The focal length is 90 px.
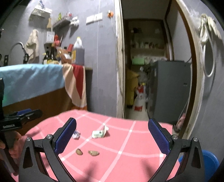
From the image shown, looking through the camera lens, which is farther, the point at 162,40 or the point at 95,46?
the point at 162,40

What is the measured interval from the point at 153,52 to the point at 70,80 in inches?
70.95

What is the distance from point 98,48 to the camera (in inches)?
24.89

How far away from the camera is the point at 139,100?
1499 millimetres

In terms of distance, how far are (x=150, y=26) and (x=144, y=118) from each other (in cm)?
202.0

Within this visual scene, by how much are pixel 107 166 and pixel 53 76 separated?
16.13 inches

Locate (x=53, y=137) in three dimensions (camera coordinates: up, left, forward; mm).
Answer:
(-43, 55, 60)

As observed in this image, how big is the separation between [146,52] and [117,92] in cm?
147.6

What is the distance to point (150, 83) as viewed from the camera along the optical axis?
1.25 m

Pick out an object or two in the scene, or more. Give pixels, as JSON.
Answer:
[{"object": "blue bin", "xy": [210, 162]}]

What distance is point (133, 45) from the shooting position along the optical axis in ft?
5.42

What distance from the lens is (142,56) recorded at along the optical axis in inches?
65.30

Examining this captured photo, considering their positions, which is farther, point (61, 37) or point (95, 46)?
point (61, 37)

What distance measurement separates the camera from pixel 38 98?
265 mm

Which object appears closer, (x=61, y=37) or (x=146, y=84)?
(x=61, y=37)

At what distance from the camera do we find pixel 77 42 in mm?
541

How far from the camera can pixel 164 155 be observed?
130 millimetres

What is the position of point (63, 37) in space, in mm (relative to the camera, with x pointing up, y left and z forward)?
(639, 540, 720)
